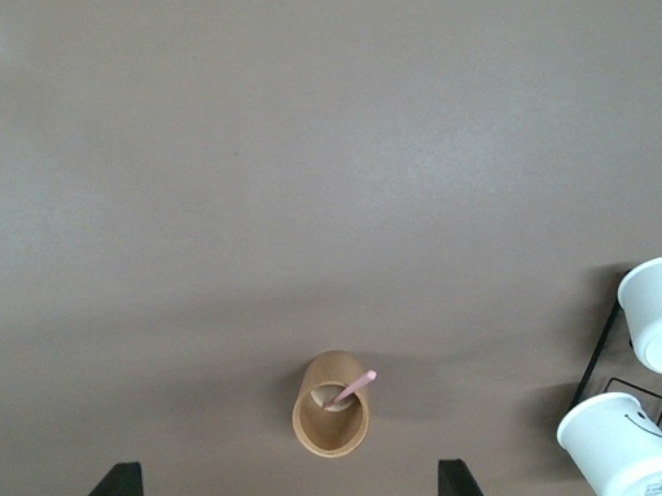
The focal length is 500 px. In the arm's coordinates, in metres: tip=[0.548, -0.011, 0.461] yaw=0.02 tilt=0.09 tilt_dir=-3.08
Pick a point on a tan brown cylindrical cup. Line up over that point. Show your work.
Tan brown cylindrical cup: pixel (332, 431)
Going straight down, the gripper lands at: (347, 287)
Offset right in the image ≈ -0.015 m
Offset up in the image ≈ -0.155 m
Image right, in the arm's axes = (cos(yaw), sin(yaw)) = (cos(0.02), sin(0.02)) = (1.000, 0.020)
Image up, in the arm's axes = (-sin(yaw), cos(yaw)) = (-0.020, 1.000)
Move = offset right · image right + offset up · image up = -0.015 · (1.000, 0.020) + (-0.155) · (-0.020, 1.000) = (-0.012, -0.155) m
New position = tip + move = (0.548, -0.011) + (-0.012, -0.155) = (0.536, -0.166) m
Distance to move = √((-0.012)² + (-0.155)²) = 0.155 m
Lined up to begin with (within 0.02 m)? 0.155 ≥ 0.02, so no
